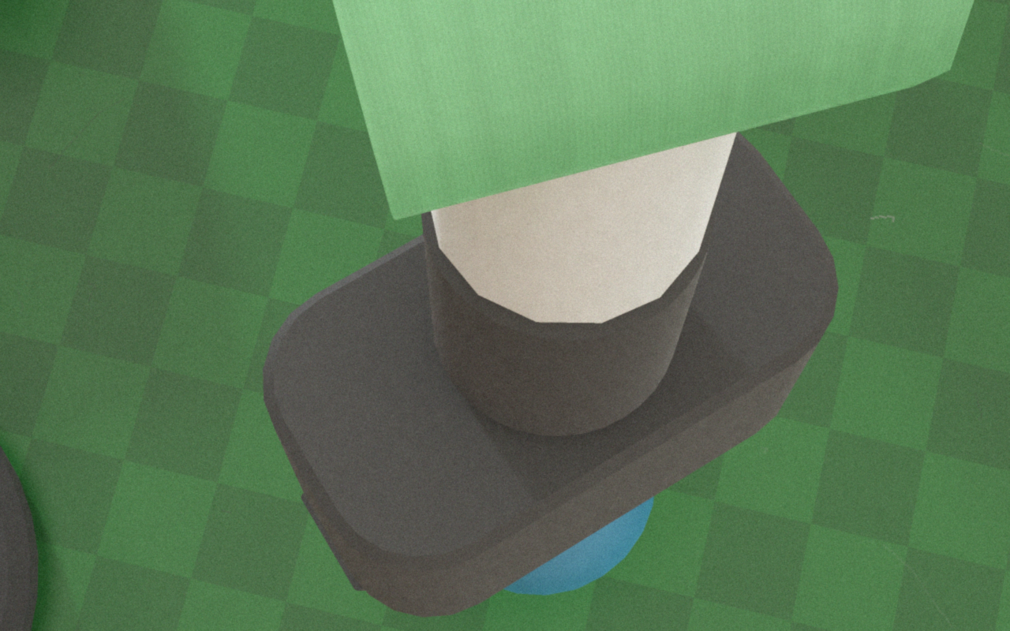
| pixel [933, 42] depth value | 14.9 cm |
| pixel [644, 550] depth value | 47.4 cm |
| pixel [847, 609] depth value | 47.0 cm |
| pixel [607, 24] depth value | 13.8 cm |
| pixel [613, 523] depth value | 35.3 cm |
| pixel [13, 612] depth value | 45.7 cm |
